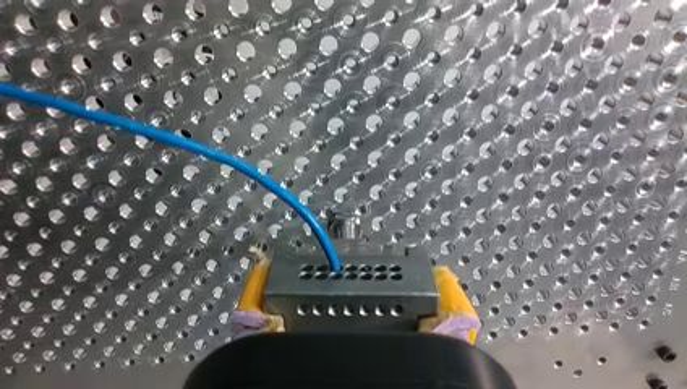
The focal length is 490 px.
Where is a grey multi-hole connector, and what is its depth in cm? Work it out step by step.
Pixel: (370, 297)
Opposite edges: (264, 294), (436, 291)
Size in pixels = √((436 - 264)² + (294 - 291)²) = 172 px
Physical size ≈ 4.1 cm
Distance from the camera = focal length · physical size / size in pixels = 490 · 4.1 / 172 = 11.7 cm
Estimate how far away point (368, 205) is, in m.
0.28
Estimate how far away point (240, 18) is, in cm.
23.0
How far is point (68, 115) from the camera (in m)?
0.25
